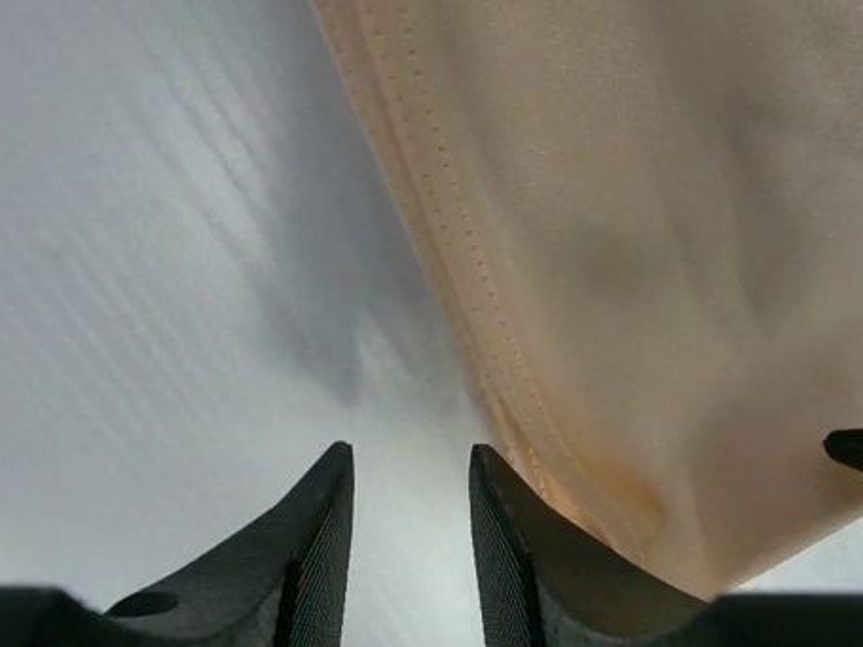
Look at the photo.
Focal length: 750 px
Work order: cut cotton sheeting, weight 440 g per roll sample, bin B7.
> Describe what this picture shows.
A tan piece of cloth with a stitched edge lies on a pale grey surface, with the dark fingers of a gripper in view at the bottom.
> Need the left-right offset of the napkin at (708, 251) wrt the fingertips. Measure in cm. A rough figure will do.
right: 6
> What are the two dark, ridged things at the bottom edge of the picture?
Gripper fingers
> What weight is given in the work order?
440 g
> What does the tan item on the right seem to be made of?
Fabric
